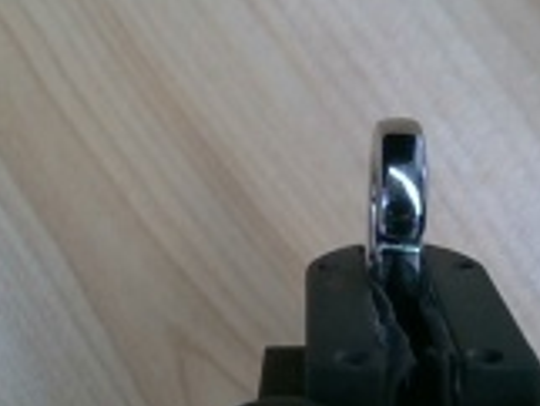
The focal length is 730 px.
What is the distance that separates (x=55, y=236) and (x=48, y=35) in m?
0.047

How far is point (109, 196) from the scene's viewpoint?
0.553 feet

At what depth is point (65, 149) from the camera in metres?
0.171

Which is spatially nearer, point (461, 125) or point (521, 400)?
point (521, 400)

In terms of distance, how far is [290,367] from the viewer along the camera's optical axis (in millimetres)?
90

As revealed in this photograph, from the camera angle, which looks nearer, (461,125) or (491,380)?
(491,380)

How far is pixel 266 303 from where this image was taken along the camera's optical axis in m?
0.162

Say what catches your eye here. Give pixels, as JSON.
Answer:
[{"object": "small shiny metal ring", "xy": [397, 192]}]

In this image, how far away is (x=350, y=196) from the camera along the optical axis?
0.540ft

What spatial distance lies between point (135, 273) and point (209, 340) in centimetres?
2.2

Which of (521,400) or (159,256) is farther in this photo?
(159,256)

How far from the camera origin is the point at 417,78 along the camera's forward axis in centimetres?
16.8

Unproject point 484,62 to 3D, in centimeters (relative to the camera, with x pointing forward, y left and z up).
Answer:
(16.7, -5.0, 3.2)

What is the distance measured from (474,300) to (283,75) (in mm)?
94

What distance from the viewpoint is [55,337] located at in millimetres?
164

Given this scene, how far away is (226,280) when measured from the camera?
0.163 m

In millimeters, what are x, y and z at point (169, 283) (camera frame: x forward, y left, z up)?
(164, 22, -18)
